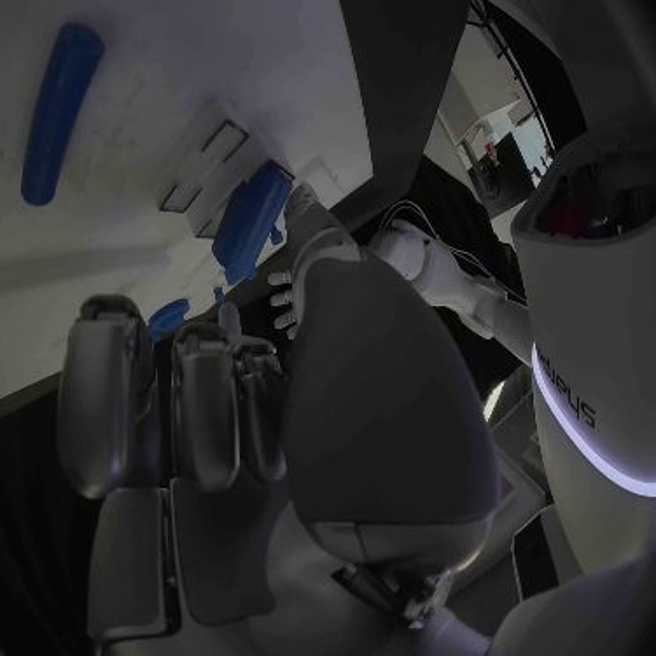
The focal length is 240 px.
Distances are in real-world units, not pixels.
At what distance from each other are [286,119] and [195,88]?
0.061m

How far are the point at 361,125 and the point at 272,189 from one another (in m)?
0.107

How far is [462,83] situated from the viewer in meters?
0.974

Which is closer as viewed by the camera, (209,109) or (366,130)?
(209,109)

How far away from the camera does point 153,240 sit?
123 mm

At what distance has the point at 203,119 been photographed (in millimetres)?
77

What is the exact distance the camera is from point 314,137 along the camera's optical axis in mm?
145

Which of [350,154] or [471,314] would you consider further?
[471,314]

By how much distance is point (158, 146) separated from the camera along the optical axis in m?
0.072

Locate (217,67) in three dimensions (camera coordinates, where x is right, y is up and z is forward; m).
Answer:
(-0.039, 0.080, 0.061)

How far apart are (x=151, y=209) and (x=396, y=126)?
0.235m

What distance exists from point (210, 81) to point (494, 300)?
62.6cm

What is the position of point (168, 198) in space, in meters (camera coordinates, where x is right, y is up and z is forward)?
(-0.078, 0.052, 0.093)

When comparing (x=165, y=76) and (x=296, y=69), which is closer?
(x=165, y=76)

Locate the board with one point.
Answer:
[140,49]

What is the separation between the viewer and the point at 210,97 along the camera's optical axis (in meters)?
0.070

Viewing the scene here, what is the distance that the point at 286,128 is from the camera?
4.70 inches

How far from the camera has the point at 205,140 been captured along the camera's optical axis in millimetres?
86
